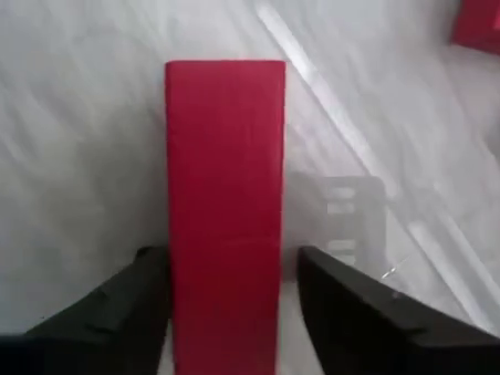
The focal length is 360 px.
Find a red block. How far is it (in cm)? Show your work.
Position in the image: (224, 93)
Edges: (169, 228), (280, 228)
Apparent span = 280 - 169 = 111 px
Real span: about 2.5 cm
Depth = focal length * real span / apparent span = 360 * 2.5 / 111 = 8.1 cm
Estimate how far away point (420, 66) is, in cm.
9.5
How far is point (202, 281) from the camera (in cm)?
8.5
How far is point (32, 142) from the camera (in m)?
0.096
